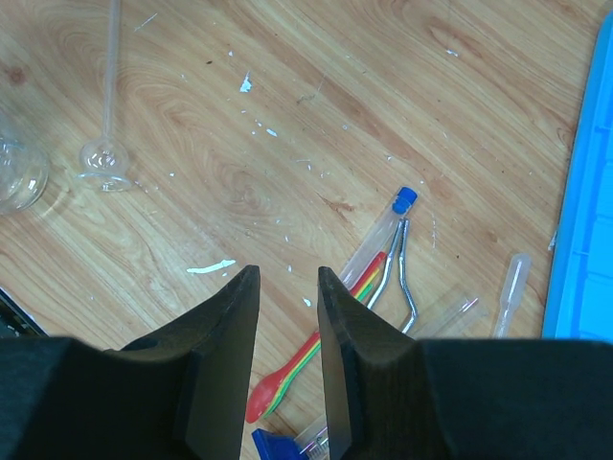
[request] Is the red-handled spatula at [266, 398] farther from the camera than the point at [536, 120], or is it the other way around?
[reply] the point at [536, 120]
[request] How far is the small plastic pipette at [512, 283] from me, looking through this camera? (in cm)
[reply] Estimated at 25.8 centimeters.
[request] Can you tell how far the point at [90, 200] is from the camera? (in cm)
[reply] I'd say 26.7 centimeters.
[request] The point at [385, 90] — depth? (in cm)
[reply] Roughly 28.0 centimeters.
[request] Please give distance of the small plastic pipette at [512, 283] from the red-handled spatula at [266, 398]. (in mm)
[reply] 186 millimeters or so.
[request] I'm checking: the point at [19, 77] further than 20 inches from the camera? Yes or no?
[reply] no
